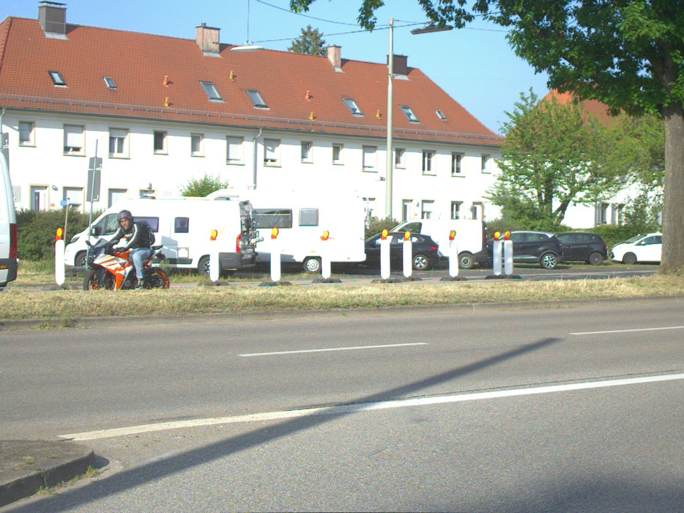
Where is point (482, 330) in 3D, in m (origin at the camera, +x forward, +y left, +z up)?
(20.76, -1.98, -1.04)

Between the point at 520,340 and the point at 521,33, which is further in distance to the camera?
the point at 521,33

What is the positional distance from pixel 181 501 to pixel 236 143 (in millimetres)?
66531

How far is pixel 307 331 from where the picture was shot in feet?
65.3

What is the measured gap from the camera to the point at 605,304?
86.7 feet

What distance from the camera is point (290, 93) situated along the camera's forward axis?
78780mm

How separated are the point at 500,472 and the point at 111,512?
2764mm

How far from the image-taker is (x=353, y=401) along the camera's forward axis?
41.4 feet

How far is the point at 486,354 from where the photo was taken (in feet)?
57.0

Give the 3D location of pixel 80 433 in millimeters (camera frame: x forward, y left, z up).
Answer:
(10420, 1861, -1253)

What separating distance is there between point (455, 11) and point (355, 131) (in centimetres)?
4564

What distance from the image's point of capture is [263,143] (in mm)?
75293

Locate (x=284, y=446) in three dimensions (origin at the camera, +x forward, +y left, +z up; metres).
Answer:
(10.00, 0.39, -1.29)

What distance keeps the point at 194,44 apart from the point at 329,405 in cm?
6616

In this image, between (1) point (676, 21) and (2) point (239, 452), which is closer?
(2) point (239, 452)

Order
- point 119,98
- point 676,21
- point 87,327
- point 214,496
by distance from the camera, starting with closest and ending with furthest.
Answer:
point 214,496
point 87,327
point 676,21
point 119,98

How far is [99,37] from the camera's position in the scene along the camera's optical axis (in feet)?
238

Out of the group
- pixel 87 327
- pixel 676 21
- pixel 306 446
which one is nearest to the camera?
pixel 306 446

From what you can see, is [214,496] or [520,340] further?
[520,340]

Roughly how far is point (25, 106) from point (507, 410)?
181ft

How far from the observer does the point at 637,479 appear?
9.44 meters

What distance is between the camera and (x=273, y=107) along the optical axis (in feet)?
252

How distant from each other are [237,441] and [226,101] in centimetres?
6549
